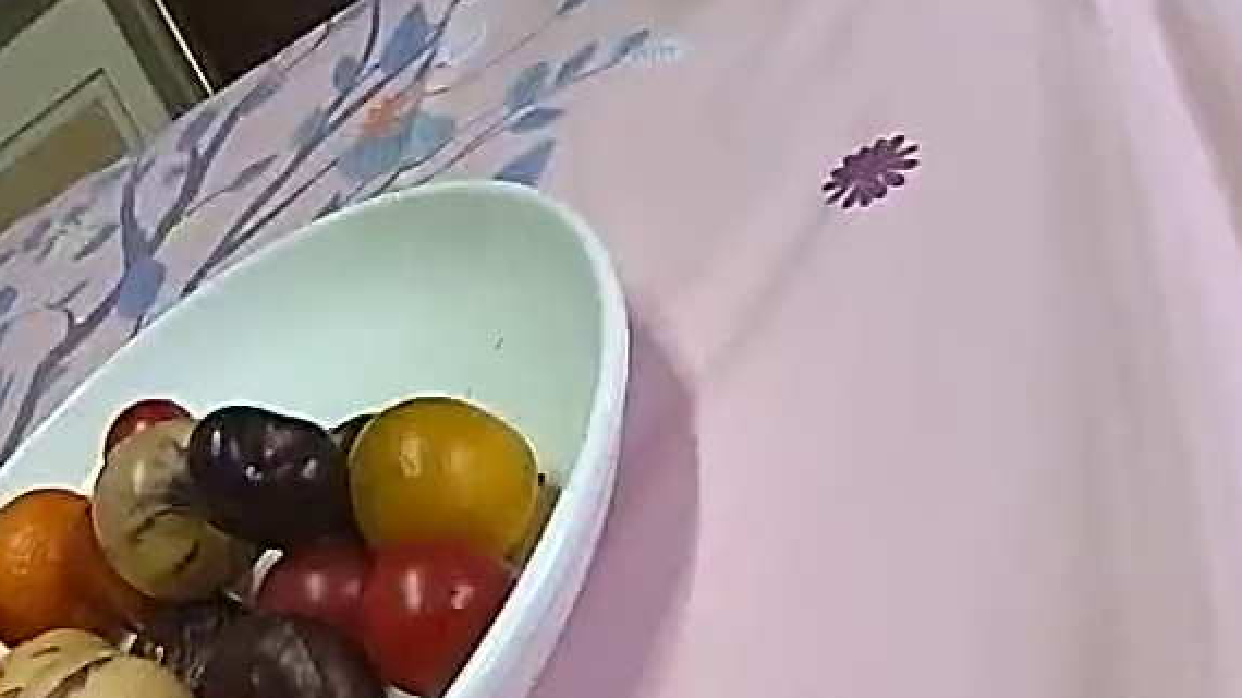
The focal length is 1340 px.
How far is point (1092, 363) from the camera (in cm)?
23.3
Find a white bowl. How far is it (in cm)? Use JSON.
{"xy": [482, 293], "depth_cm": 34.0}
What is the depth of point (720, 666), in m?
0.234
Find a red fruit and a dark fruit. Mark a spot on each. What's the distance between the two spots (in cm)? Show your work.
Red fruit: at (434, 598), depth ~ 23.5 cm
Dark fruit: at (288, 696), depth ~ 23.3 cm
Offset across the image ~ 3.2 cm
Depth offset = 23.5 - 23.3 = 0.2 cm
Straight-line distance = sqrt(offset across the image**2 + depth offset**2) = sqrt(3.2**2 + 0.2**2) = 3.2 cm
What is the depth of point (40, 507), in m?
0.330
